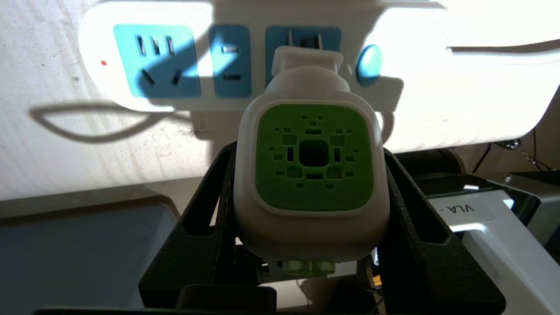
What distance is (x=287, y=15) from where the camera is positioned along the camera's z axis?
0.476 ft

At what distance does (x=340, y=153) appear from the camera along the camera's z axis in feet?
0.311

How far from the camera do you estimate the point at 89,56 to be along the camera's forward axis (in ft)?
0.503

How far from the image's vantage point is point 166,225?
48.41 inches

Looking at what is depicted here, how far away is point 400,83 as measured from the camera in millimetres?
178

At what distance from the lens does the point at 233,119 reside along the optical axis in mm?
193

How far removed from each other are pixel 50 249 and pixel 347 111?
1.561 metres

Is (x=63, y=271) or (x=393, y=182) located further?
(x=63, y=271)

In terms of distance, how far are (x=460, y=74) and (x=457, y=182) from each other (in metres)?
0.312

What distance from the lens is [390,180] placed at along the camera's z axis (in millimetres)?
102

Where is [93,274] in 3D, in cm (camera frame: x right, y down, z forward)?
(-73.0, 44.8, 110.4)

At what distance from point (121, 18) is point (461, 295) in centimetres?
17.6

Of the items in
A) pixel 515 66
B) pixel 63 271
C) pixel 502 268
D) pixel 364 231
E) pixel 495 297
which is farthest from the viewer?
pixel 63 271

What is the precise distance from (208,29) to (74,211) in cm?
158.3

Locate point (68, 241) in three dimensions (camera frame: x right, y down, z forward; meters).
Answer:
(-0.924, 0.358, 1.236)

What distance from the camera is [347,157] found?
0.095 metres

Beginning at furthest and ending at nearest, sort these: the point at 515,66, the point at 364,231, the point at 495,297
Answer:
the point at 515,66 > the point at 364,231 > the point at 495,297

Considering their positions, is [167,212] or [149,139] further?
[167,212]

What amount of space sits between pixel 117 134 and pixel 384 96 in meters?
0.180

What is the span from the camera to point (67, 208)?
1.375m

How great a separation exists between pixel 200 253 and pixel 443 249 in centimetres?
6.8

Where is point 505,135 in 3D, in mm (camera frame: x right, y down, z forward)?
(174, -19, 217)

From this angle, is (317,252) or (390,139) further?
(390,139)
